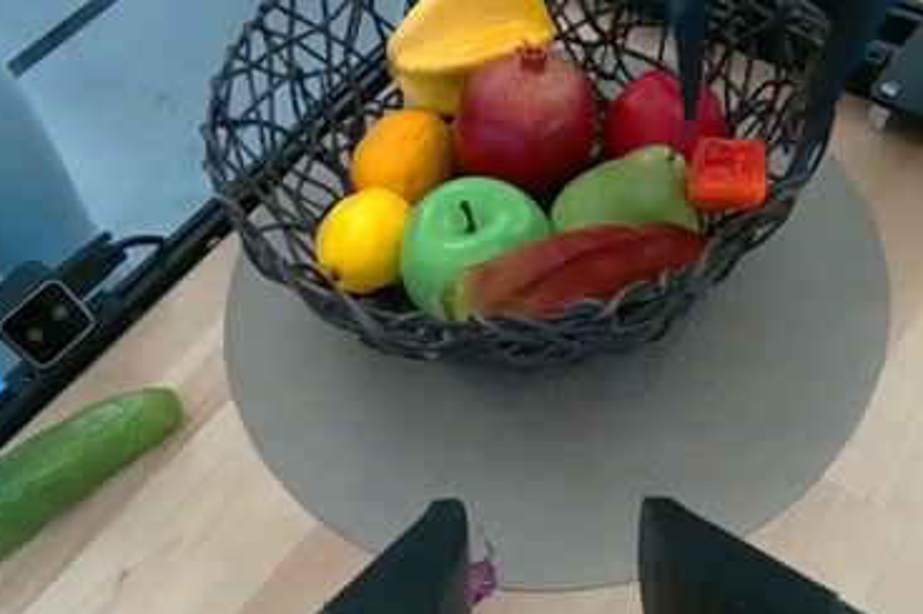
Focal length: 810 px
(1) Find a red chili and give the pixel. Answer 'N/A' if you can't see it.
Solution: 558,276
